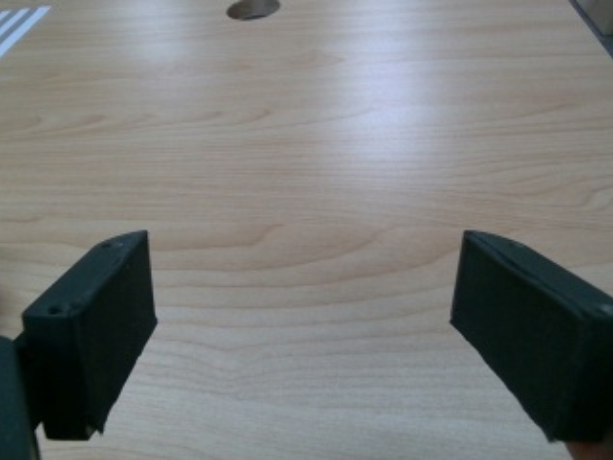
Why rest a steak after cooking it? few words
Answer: So it keeps more juice
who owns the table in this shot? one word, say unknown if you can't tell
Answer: Unknown
depth of the bare wooden table at [324, 144]
Answer: 9.7 inches
For the surface at [332, 397] and the surface at [589, 315], how much farther from the camera is the first?
Answer: 3.5 inches
Could you estimate how far the surface at [158, 179] is from the camera?
Answer: 9.2 inches
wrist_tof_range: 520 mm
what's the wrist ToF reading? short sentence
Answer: The wrist ToF sensor reads 520 mm.
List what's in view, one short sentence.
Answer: Two dark gripper fingers, a light wood-grain tabletop with a round hole near its far edge, and a bit of something striped in the top left corner.
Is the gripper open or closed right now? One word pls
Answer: Open
Tell me: the surface at [23, 307] or the surface at [202, 190], which is nearer the camera?
Answer: The surface at [23, 307]
